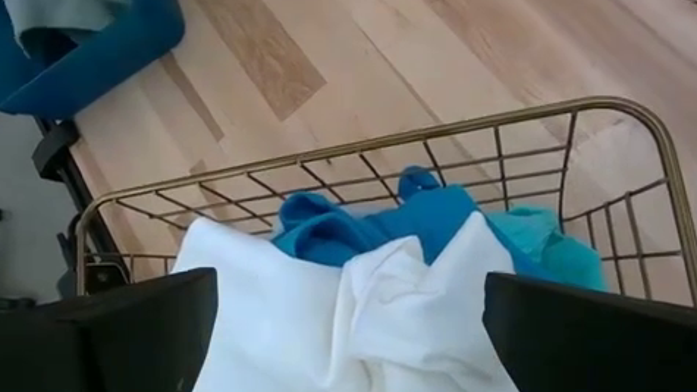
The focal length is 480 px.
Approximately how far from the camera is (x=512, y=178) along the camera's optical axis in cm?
30.2

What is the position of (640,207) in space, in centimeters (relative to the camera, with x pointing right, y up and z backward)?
(16.4, -0.7, -28.3)

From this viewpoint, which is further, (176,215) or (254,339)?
(176,215)

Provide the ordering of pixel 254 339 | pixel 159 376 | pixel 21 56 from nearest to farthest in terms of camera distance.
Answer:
pixel 159 376, pixel 254 339, pixel 21 56

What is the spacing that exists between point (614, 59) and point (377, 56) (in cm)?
14.7

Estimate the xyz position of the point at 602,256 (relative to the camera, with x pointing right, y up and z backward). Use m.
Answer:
(0.145, -0.035, -0.285)

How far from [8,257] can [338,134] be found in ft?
5.776

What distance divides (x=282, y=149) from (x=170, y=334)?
0.285 m

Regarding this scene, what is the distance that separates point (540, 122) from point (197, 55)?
278 millimetres

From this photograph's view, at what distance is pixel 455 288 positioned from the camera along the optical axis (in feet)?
0.582

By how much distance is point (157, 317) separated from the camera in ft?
0.262

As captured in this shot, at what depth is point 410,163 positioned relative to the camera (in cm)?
32.9

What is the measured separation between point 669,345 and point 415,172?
0.591ft

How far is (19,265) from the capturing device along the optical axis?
61.83 inches

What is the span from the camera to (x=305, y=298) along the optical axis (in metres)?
0.198

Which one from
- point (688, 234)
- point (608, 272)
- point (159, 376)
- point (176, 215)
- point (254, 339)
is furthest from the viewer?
point (176, 215)

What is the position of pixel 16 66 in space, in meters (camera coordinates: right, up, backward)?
(-0.318, 0.124, -0.431)

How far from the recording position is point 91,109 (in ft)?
1.435

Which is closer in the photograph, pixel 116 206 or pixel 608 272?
pixel 608 272

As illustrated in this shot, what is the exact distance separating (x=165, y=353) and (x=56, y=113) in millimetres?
436

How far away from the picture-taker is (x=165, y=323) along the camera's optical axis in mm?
83

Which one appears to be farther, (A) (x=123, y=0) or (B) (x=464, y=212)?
(A) (x=123, y=0)

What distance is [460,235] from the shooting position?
0.188m
